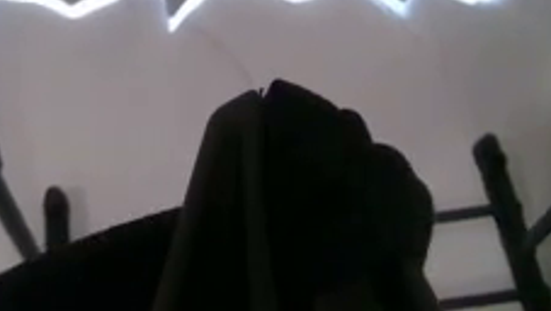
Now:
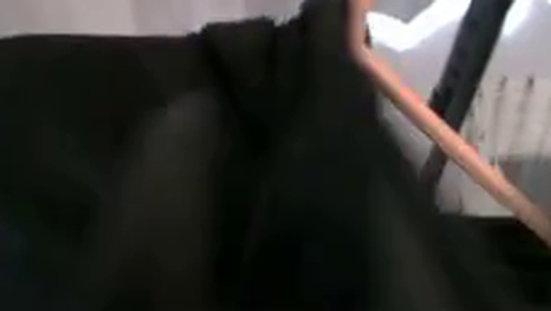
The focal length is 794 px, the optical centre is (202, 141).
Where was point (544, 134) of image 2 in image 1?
out of view
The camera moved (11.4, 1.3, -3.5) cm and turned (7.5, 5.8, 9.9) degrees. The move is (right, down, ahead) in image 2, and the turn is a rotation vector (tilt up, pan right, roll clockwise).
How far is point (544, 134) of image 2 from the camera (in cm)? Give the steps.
Match in image 1: out of view, so can't triangulate
Depth ≈ 105.6 cm
